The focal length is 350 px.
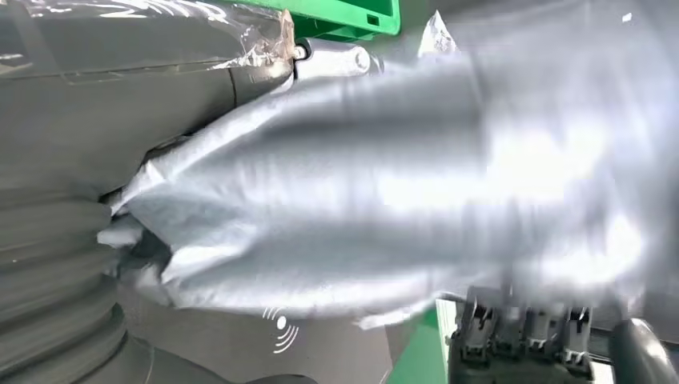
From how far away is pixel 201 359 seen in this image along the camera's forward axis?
221 mm
